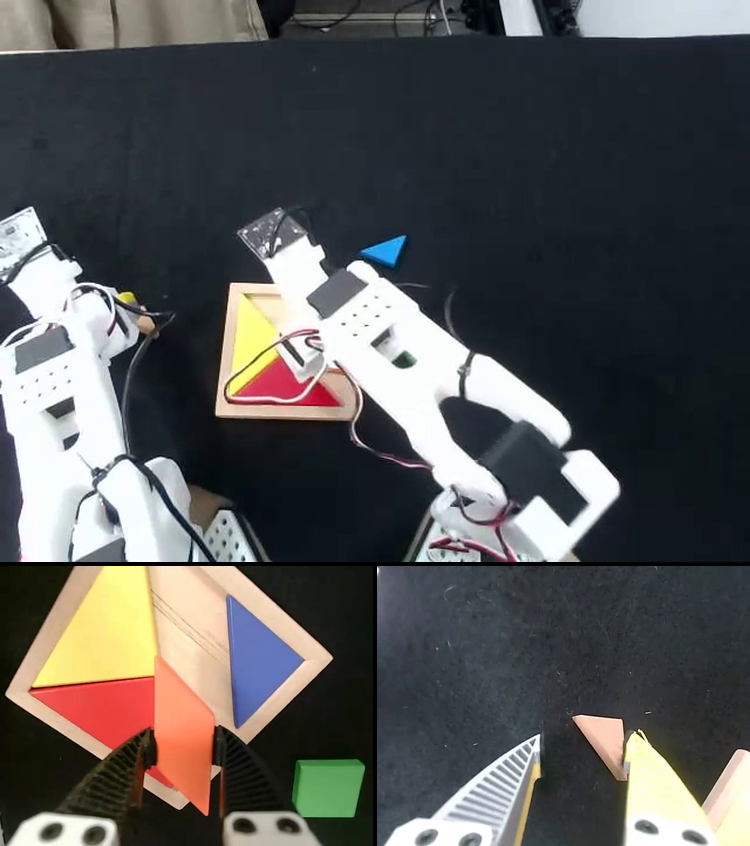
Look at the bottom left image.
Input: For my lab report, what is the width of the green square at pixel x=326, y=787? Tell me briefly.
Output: Maybe 37 mm.
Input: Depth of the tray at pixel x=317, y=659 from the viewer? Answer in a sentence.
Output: That's 128 mm.
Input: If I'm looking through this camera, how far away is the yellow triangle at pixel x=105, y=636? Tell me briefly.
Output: About 125 mm.
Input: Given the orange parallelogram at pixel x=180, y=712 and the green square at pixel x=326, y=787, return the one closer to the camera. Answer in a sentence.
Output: The orange parallelogram is closer to the camera.
